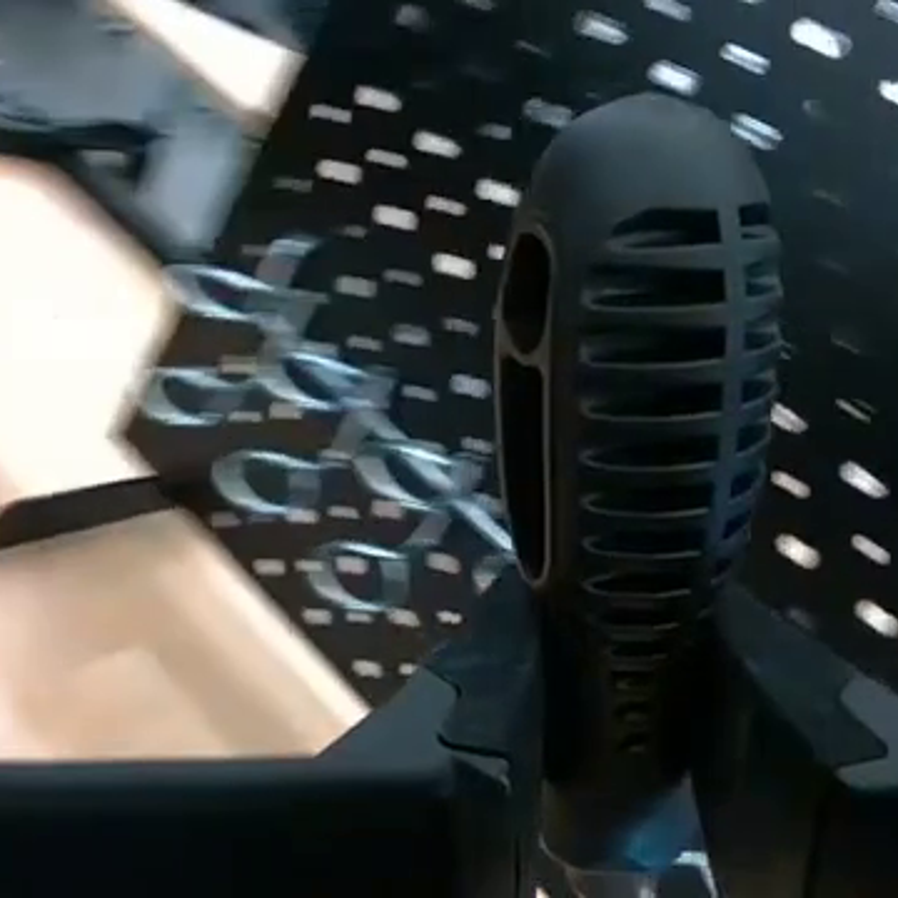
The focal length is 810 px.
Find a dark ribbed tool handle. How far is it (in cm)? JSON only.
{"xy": [639, 295], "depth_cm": 7.2}
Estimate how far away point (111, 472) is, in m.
0.327
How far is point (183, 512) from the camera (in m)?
0.304
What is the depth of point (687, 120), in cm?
7.2
